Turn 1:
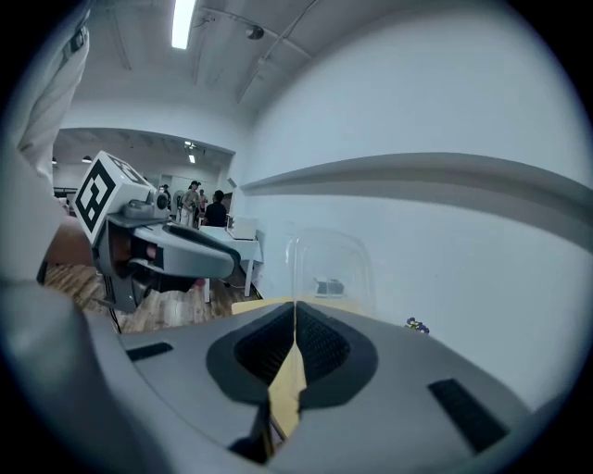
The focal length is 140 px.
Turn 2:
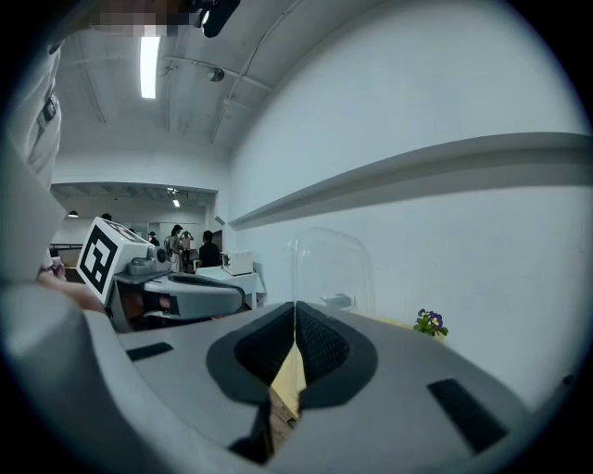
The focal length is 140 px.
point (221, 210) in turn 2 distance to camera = 2.29 m
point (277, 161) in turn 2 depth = 1.09 m
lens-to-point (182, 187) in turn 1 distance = 4.13 m
